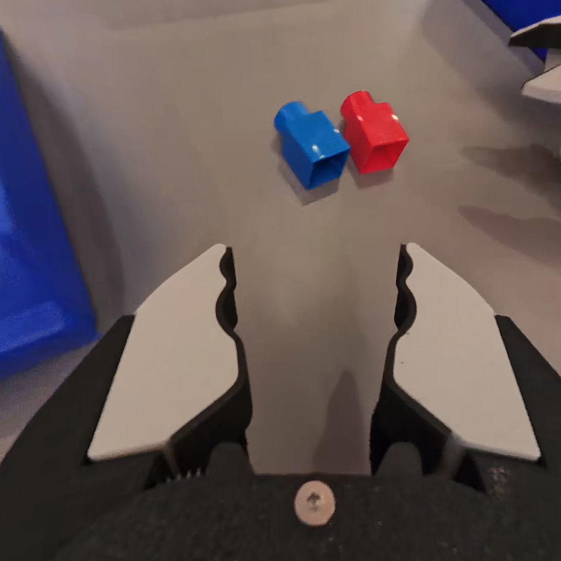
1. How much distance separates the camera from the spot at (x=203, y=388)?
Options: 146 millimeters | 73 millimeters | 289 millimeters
73 millimeters
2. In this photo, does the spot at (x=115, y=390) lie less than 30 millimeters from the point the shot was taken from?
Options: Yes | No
No
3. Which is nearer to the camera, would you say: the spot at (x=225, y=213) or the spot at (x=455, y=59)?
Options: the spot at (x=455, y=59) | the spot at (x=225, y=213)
the spot at (x=225, y=213)
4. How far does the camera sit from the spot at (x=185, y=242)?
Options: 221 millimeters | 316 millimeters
221 millimeters
